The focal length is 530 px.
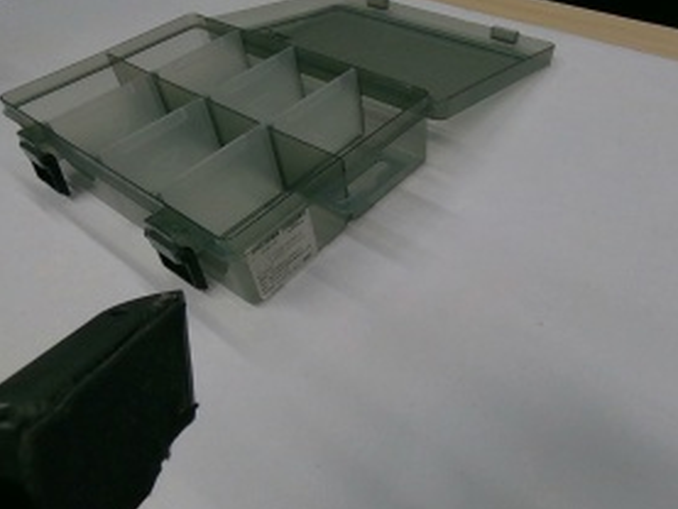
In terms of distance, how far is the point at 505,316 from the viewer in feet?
0.69

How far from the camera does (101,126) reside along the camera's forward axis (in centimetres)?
30.2

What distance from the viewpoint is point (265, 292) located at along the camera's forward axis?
23.3 cm

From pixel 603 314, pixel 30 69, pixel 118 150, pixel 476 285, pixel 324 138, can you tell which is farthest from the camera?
pixel 30 69

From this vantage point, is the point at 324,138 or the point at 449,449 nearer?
the point at 449,449

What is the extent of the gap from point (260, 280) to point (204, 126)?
0.11 metres

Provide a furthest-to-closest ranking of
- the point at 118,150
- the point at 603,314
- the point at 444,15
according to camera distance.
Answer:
the point at 444,15 > the point at 118,150 > the point at 603,314

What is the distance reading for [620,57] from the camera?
0.34 m

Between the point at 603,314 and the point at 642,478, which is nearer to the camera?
the point at 642,478

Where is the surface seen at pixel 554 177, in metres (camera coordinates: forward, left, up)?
(0.267, -0.112, 0.040)

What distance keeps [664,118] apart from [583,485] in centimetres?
22.5

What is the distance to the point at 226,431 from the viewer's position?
19.6 cm

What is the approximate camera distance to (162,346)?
0.08 metres

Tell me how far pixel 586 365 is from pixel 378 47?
281 mm

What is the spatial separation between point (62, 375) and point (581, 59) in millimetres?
369

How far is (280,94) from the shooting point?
319mm

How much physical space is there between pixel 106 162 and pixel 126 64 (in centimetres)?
9.6

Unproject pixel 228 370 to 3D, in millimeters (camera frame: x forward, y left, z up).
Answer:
(214, 43, -46)

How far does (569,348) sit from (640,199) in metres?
0.10

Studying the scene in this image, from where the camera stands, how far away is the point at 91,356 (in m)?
0.07

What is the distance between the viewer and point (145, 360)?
78 millimetres

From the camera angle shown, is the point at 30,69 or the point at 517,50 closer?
the point at 517,50

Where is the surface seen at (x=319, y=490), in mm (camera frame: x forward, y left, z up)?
(175, 6, -78)
